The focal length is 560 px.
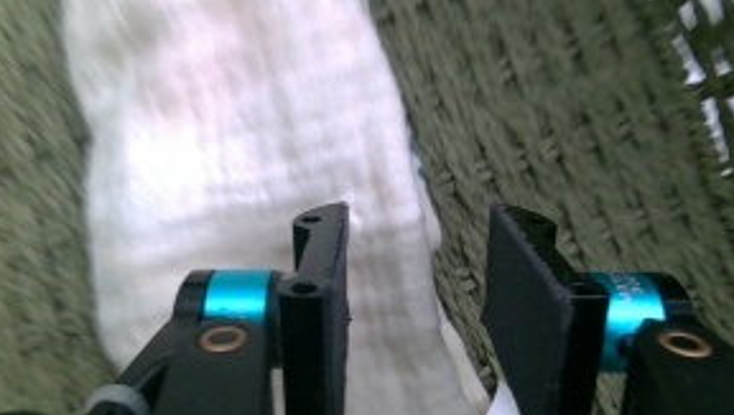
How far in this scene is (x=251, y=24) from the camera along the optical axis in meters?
0.136

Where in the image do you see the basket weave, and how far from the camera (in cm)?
(590, 110), 14.9 cm

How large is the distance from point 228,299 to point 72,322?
0.268ft

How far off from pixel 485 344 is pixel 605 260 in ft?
0.129

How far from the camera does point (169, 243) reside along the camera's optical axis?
0.401 ft

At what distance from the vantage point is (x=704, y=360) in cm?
6.7

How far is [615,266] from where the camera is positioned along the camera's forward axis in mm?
148

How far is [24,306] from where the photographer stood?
0.136m

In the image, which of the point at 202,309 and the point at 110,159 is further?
the point at 110,159

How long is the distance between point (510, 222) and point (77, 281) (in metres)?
0.107

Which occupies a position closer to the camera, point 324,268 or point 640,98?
point 324,268

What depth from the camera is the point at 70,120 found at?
0.458ft

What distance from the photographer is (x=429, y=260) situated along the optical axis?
143 mm

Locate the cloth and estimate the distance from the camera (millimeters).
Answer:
[233, 148], 136 millimeters

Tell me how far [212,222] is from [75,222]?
4.3 cm

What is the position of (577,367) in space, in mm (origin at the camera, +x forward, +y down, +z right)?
(75, 22, 29)

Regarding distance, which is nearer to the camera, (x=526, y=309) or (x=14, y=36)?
(x=526, y=309)

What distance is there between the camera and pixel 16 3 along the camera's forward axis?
14.0 cm

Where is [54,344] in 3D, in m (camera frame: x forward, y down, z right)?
(0.137, 0.035, -0.078)
